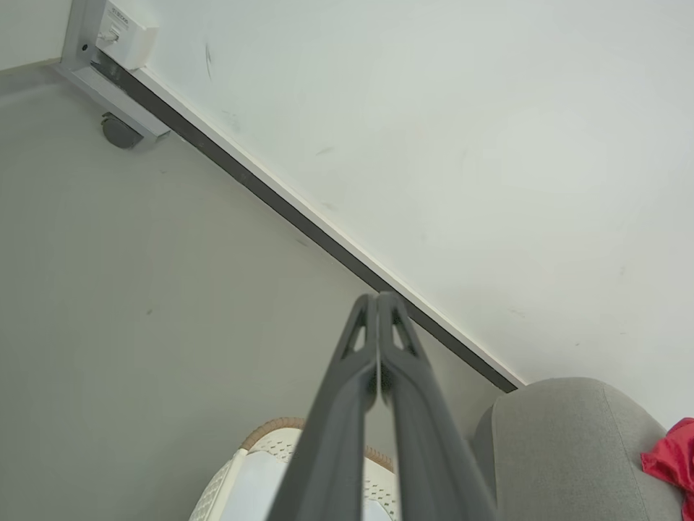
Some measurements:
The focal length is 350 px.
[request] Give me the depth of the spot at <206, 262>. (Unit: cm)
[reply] 63.6 centimetres
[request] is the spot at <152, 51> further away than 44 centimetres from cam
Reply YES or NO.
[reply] YES
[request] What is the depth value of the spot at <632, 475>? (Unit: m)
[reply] 0.457 metres
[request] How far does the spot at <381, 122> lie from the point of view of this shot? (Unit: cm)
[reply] 66.3 centimetres
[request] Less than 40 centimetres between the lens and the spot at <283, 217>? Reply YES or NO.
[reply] NO
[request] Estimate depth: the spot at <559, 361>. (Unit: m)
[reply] 0.868 metres
